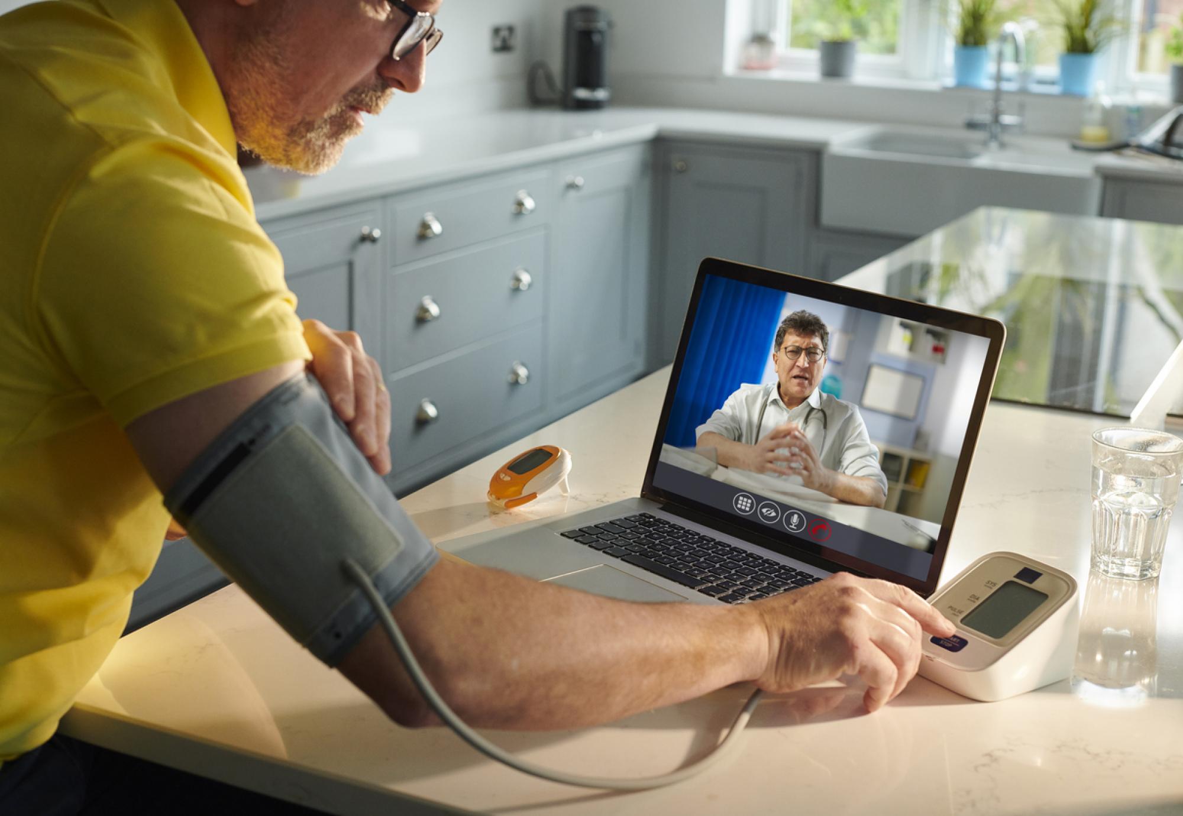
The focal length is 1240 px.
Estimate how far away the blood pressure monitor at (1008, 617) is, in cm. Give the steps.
Opposite edges: (923, 640), (1076, 640)
True size ≈ 12.3 cm
Size in pixels = 1076 - 923 = 153 px
Distance = focal length · true size / size in pixels = 1240 · 12.3 / 153 = 99.7 cm
